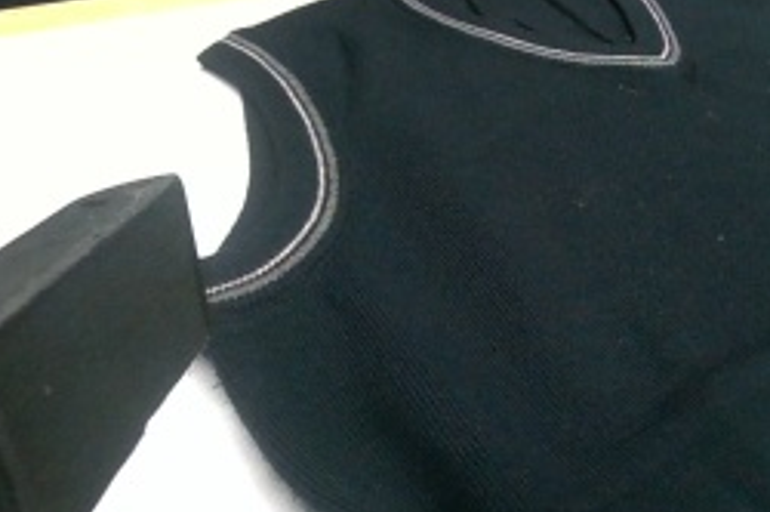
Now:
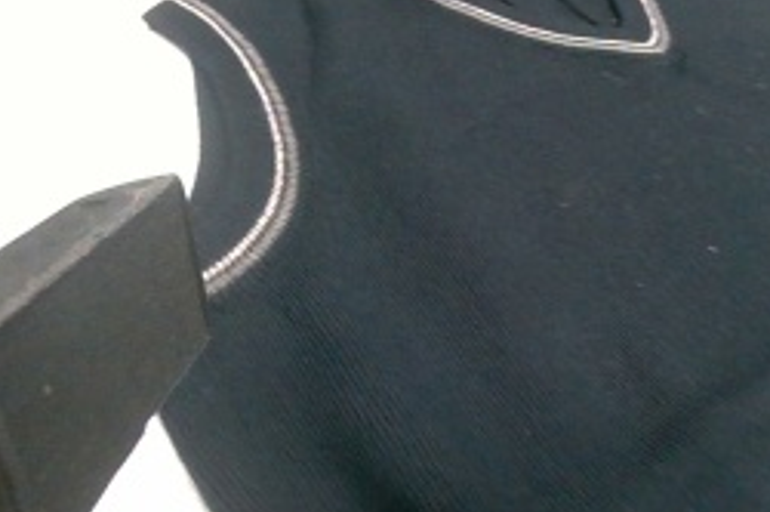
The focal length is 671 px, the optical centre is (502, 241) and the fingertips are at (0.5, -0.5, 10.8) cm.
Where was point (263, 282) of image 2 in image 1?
[309, 276]
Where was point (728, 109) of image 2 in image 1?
[737, 113]
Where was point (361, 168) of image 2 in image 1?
[394, 178]
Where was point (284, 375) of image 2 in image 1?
[330, 352]
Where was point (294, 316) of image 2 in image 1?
[337, 303]
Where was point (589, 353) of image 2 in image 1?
[604, 331]
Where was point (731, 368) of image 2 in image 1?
[737, 341]
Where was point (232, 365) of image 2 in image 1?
[283, 345]
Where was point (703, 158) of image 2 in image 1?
[713, 158]
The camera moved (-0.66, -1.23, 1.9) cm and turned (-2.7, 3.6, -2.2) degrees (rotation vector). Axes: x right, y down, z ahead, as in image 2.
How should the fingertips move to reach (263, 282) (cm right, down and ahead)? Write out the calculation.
Same point in image 1: (309, 276)
Lens distortion: small
With the camera's turn undone = (309, 276) rotated by (2.7, -3.6, 2.2) degrees = (262, 236)
Parallax in y = 236 − 282 = -46 px
Pixels from centre = 236 − 241 = -5 px
Depth = (focal length × move down − pixels from centre × move ahead) / parallax = (671 × (-1.23) − (-5) × 1.9) / (-46) = (-825.33 − (-9.5)) / (-46) = -815.83 / (-46) = 17.7 cm
Right of the camera = (x − centre x) × depth / focal length = (263 − 502) × 17.7 / 671 = -6.3 cm
Down from the camera = (y − centre y) × depth / focal length = (282 − 241) × 17.7 / 671 = 1.1 cm
From the fingertips = (right, down, depth) − fingertips = (-6.3, 1.1, 17.7) − (0.5, -0.5, 10.8) = (-6.8, 1.6, 6.9) cm
Between the fingers? no
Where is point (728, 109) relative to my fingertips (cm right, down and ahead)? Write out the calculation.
Same point in image 1: (737, 113)
Lens distortion: small
With the camera's turn undone = (737, 113) rotated by (2.7, -3.6, 2.2) degrees = (698, 91)
Parallax in x = 698 − 728 = -30 px
Pixels from centre = 698 − 502 = 196 px
Depth = (focal length × move right − pixels from centre × move ahead) / parallax = (671 × (-0.66) − 196 × 1.9) / (-30) = (-442.86 − 372.4) / (-30) = -815.26 / (-30) = 27.2 cm
Right of the camera = (x − centre x) × depth / focal length = (728 − 502) × 27.2 / 671 = 9.2 cm
Down from the camera = (y − centre y) × depth / focal length = (109 − 241) × 27.2 / 671 = -5.4 cm
From the fingertips = (right, down, depth) − fingertips = (9.2, -5.4, 27.2) − (0.5, -0.5, 10.8) = (8.7, -4.9, 16.4) cm
Between the fingers? no
